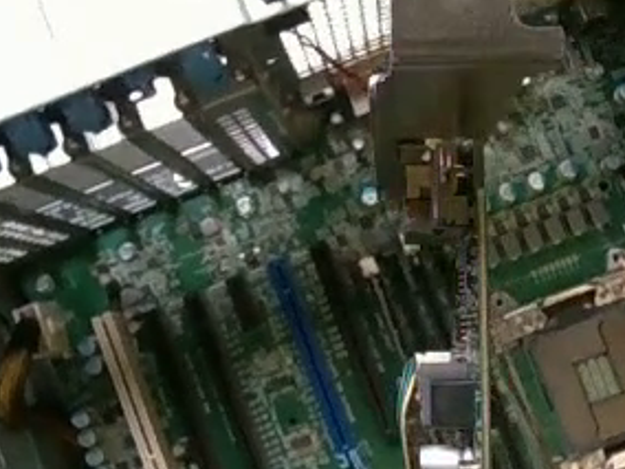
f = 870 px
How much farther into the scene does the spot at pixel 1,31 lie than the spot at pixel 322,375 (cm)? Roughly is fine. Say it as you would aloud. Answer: Seven centimetres.
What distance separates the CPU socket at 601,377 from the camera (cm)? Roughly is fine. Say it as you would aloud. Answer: Thirty-seven centimetres.
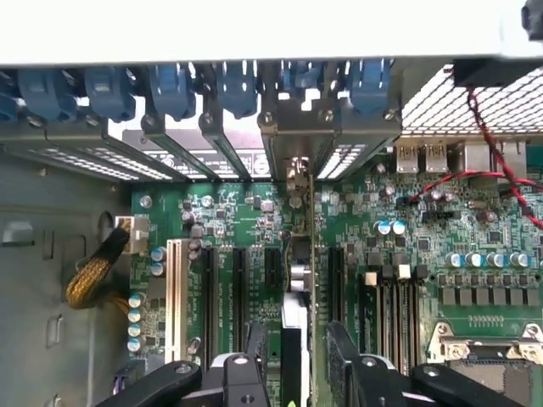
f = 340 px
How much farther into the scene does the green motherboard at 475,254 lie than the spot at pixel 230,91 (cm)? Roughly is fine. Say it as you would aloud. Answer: Eleven centimetres.
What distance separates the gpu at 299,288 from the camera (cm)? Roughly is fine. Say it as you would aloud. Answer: Sixteen centimetres.
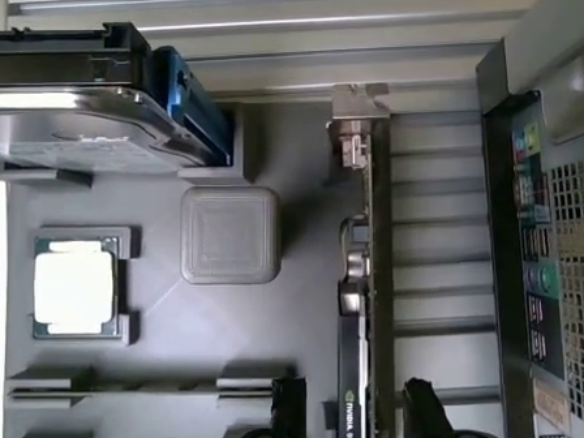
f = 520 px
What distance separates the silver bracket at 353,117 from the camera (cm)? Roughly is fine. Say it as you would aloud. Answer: Seventeen centimetres.
